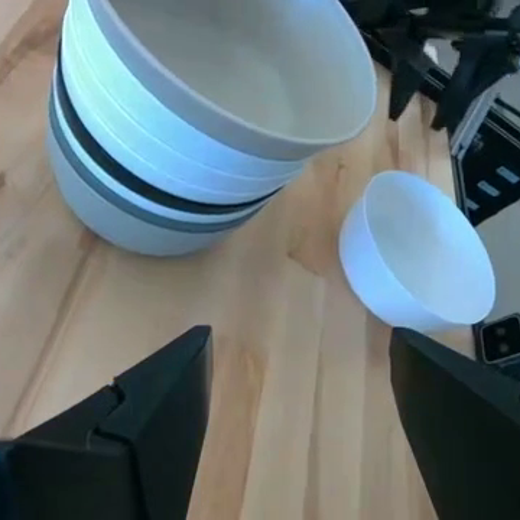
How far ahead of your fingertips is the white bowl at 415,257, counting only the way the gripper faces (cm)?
Approximately 35.3 centimetres.
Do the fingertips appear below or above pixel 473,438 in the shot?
In the shot, the fingertips are above pixel 473,438.
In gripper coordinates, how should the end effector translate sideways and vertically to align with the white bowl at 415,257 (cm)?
Move the gripper 14.6 centimetres right and 10.0 centimetres down.
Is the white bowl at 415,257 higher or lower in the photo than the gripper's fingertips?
The white bowl at 415,257 is higher in the photo.
